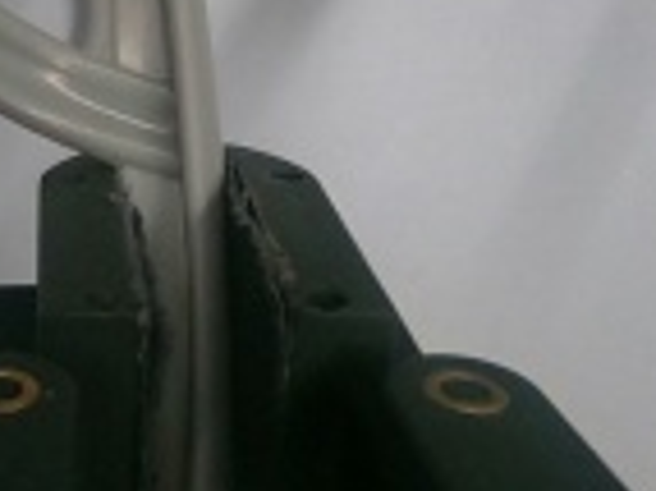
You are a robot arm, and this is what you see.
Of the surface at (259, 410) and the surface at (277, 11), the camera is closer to the surface at (259, 410).
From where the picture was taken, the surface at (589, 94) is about 187 mm away.
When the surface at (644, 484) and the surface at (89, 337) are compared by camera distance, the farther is the surface at (644, 484).
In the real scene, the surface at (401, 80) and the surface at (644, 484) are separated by 73 mm, point to point.
